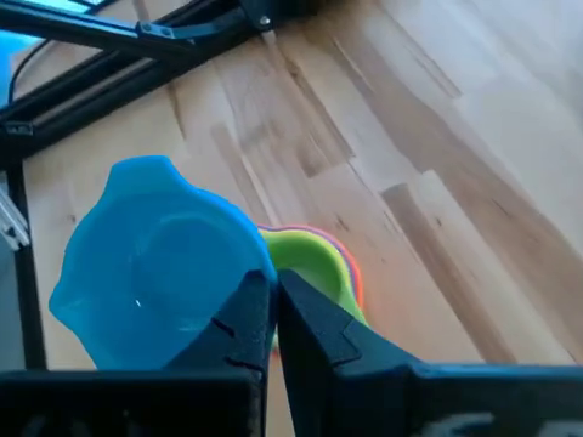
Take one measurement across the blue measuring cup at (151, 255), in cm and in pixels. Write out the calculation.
True size ~ 6.0 cm
Edges: (63, 322), (225, 200)
Size in the image = sqrt((225 - 63)**2 + (322 - 200)**2) = 203 px
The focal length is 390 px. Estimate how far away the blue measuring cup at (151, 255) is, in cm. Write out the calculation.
Distance from the camera = focal length * true size / size in the image = 390 * 6.0 / 203 = 11.5 cm
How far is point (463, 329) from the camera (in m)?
0.26
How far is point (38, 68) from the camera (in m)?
0.50
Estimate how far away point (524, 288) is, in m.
0.26
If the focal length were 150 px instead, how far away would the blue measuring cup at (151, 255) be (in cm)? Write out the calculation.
Distance from the camera = focal length * true size / size in the image = 150 * 6.0 / 203 = 4.4 cm
